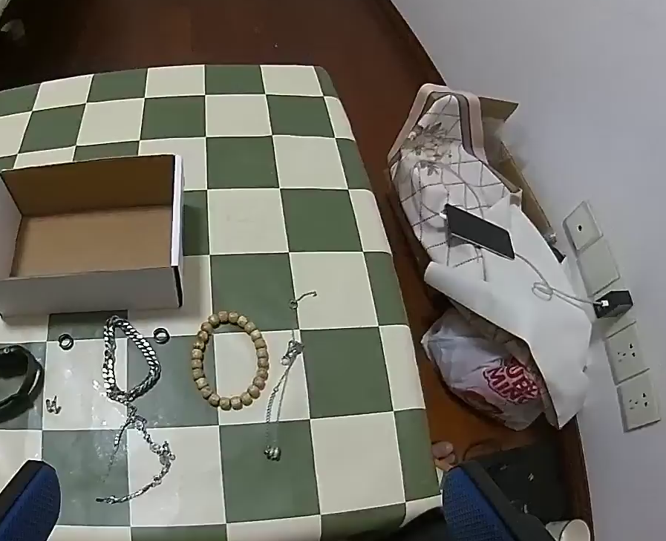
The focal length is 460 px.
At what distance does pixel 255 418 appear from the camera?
359mm

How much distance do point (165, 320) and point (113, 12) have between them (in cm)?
153.3

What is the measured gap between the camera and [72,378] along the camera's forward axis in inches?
13.16

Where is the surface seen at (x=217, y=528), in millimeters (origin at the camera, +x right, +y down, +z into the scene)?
(-85, 199, 306)

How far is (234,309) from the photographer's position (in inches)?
15.84

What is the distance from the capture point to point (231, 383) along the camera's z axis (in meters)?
0.37

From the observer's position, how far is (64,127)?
468 mm

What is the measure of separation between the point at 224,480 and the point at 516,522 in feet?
0.98

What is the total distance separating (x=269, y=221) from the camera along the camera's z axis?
1.503 feet

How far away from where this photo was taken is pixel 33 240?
38.5 cm

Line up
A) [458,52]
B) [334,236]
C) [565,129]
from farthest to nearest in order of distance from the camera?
[458,52] → [565,129] → [334,236]

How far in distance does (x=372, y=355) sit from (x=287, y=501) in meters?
0.15

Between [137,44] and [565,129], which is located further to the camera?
[137,44]

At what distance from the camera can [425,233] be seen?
0.88 meters

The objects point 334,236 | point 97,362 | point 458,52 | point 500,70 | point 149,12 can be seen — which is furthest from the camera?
point 149,12

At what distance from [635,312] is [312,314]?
66.5 cm

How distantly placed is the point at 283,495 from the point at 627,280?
0.75m

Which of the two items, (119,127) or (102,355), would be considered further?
(119,127)

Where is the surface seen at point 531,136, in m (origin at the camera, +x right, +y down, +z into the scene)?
(0.476, -0.324, 0.981)

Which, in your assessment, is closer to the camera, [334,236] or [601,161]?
[334,236]

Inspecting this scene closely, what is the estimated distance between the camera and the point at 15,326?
1.122ft

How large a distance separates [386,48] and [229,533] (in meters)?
1.60

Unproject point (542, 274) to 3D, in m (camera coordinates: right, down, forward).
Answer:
(0.405, -0.003, 0.819)
